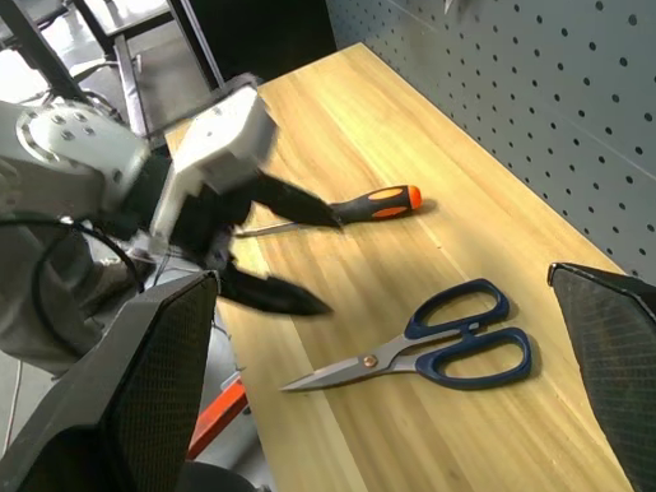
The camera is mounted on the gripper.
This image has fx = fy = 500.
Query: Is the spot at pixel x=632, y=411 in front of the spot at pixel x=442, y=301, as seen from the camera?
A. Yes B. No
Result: A
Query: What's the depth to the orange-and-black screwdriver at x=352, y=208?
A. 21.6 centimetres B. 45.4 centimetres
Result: B
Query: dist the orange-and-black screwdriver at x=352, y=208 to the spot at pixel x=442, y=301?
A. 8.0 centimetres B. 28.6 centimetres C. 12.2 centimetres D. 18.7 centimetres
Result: C
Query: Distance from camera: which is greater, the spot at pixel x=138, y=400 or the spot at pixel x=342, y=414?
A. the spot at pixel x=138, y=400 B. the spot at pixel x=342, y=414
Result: B
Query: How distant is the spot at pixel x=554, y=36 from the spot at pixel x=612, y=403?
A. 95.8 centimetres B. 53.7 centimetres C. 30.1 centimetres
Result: C
